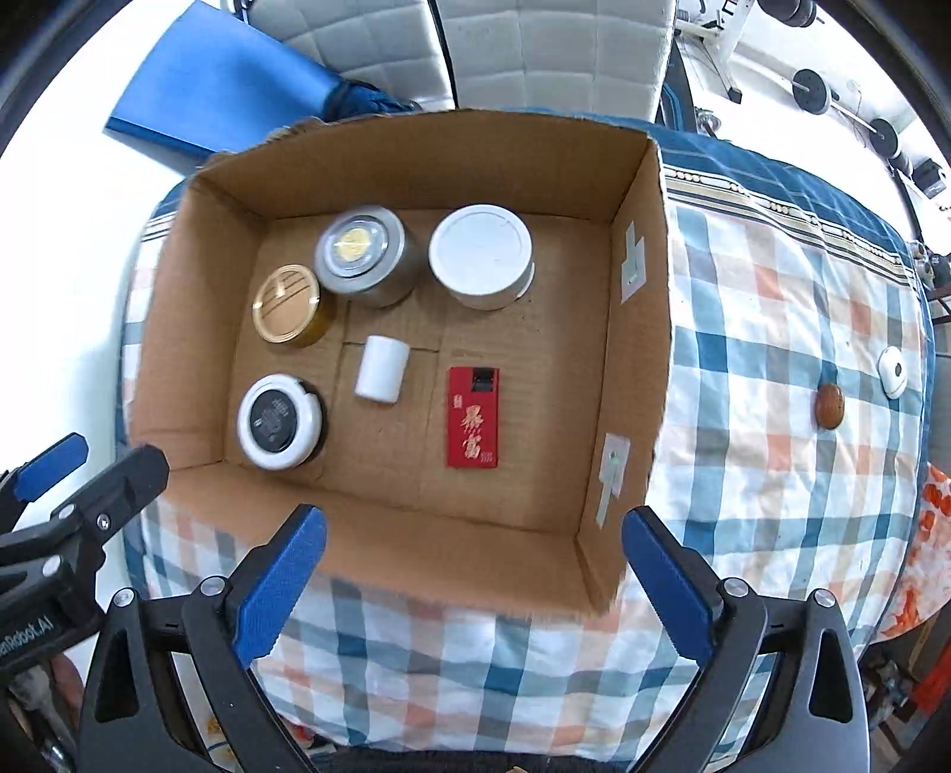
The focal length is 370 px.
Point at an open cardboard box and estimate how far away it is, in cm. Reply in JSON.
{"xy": [201, 255], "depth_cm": 21.8}
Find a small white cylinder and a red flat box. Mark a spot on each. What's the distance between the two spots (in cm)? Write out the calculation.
Small white cylinder: pixel (381, 369), depth ≈ 23.9 cm
Red flat box: pixel (472, 417), depth ≈ 24.2 cm
Difference in the image plane ≈ 6.9 cm
Depth difference = 24.2 − 23.9 = 0.3 cm
Distance = √(difference in the image plane² + depth difference²) = √(6.9² + 0.3²) = 6.9 cm
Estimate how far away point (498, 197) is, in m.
0.234
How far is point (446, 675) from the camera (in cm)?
25.9
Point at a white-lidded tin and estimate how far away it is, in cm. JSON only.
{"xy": [481, 253], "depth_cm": 21.2}
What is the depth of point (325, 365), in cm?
27.1
